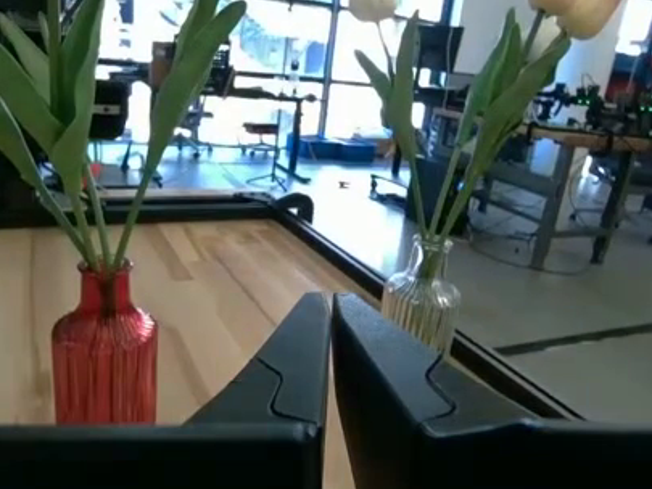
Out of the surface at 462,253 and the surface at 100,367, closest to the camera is the surface at 100,367.
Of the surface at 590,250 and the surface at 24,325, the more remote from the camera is the surface at 590,250.
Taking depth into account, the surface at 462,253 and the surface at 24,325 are 324 cm apart.
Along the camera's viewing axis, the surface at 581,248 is 374 cm out.
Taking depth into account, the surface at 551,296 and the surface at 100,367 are 298 cm apart.
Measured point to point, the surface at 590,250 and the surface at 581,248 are 5 cm apart.
